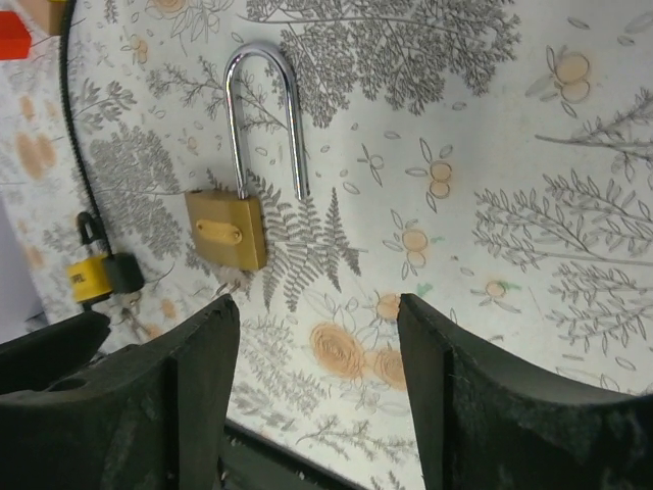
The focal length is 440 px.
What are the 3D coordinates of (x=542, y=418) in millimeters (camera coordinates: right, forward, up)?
(26, 52, -21)

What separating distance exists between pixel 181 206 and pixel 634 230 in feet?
0.865

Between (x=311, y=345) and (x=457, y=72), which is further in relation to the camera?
(x=311, y=345)

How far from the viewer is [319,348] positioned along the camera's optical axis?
0.930 feet

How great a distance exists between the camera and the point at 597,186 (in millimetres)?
162

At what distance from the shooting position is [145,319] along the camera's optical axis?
1.340 ft

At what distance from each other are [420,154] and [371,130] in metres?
0.026

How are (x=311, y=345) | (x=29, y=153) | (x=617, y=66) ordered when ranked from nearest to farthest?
(x=617, y=66) < (x=311, y=345) < (x=29, y=153)

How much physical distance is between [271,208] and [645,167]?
0.179 m

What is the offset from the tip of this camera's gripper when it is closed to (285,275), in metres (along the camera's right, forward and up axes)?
(-0.023, 0.127, 0.001)

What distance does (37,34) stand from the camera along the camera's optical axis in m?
0.335

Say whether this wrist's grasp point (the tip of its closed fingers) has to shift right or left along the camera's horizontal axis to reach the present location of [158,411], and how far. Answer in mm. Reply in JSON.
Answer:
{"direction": "left", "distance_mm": 27}

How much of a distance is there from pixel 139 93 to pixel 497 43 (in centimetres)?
22.9

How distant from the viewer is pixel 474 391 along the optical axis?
7.5cm

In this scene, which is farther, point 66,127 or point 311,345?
point 66,127

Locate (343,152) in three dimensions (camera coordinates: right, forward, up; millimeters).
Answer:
(8, 219, 46)

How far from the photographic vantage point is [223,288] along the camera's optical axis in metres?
0.319

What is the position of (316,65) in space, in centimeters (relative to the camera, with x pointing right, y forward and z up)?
(-0.5, 20.9, 8.5)

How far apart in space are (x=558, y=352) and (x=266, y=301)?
0.577 feet

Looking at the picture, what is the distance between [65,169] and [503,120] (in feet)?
1.222

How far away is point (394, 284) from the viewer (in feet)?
0.758

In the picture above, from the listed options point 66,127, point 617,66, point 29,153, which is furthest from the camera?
point 29,153

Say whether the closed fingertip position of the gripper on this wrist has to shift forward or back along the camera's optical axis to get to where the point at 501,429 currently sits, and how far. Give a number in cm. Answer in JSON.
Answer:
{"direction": "back", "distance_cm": 8.5}

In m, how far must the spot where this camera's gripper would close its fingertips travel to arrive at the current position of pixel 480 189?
0.089

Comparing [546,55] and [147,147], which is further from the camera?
[147,147]

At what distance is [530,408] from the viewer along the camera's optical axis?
56 mm

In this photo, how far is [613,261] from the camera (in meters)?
0.168
